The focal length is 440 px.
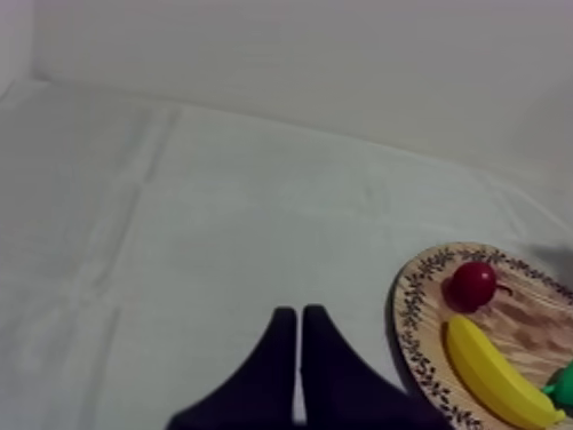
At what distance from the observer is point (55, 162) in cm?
46.1

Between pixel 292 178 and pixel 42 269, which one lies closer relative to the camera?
pixel 42 269

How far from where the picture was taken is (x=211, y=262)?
40.3 cm

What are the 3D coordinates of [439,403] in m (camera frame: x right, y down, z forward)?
(0.122, 0.150, 0.316)

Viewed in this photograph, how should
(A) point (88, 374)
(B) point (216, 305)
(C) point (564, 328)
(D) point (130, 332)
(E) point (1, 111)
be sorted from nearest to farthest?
(A) point (88, 374)
(D) point (130, 332)
(B) point (216, 305)
(C) point (564, 328)
(E) point (1, 111)

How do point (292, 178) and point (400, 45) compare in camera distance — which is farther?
point (400, 45)

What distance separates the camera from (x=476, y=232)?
0.567 meters

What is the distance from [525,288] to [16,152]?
63.8 cm

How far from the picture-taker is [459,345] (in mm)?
356

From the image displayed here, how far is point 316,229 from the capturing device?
1.586ft

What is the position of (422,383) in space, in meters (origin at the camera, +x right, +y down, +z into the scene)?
(0.110, 0.137, 0.328)

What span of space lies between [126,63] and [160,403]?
524 millimetres

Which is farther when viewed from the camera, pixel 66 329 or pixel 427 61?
pixel 427 61

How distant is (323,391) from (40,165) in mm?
479

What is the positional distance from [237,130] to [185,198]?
19.2 centimetres

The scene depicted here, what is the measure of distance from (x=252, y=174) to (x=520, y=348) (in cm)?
37.1

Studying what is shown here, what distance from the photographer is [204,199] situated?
18.76 inches

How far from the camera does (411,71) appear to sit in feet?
2.137

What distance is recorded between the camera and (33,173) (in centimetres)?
43.5

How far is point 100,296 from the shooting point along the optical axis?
0.334 meters

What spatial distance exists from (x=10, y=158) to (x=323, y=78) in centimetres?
45.6

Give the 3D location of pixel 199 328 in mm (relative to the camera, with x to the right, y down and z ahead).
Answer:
(-69, 90, 338)

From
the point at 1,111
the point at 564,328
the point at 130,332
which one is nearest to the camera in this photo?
the point at 130,332
